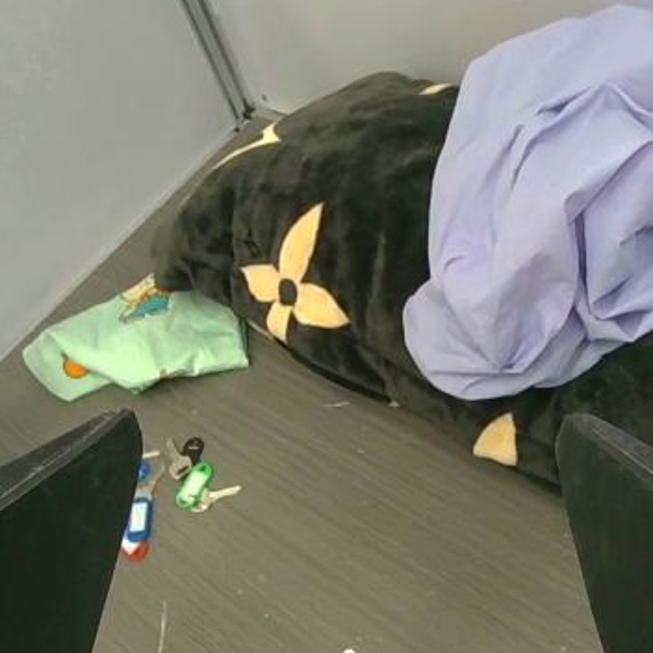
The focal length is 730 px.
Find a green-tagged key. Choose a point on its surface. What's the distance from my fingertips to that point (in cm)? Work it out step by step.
Where the fingertips would meet: pixel (346, 427), depth ~ 14.9 cm
Green-tagged key: pixel (195, 481), depth ~ 73.2 cm
Ahead = object depth - fingertip depth = 73.2 - 14.9 = 58.3 cm
Right of the fingertips ~ -16.0 cm
Down from the fingertips ~ 12.4 cm
Total distance = sqrt(ahead**2 + right**2 + down**2) = sqrt(58.3**2 + (-16.0)**2 + 12.4**2) = 61.7 cm
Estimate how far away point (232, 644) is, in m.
0.63
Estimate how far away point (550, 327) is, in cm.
44.3
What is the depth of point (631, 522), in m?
0.11
